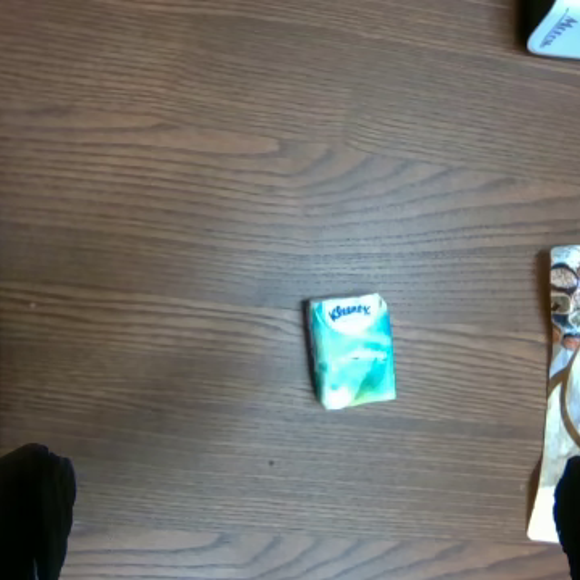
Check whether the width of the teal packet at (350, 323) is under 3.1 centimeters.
no

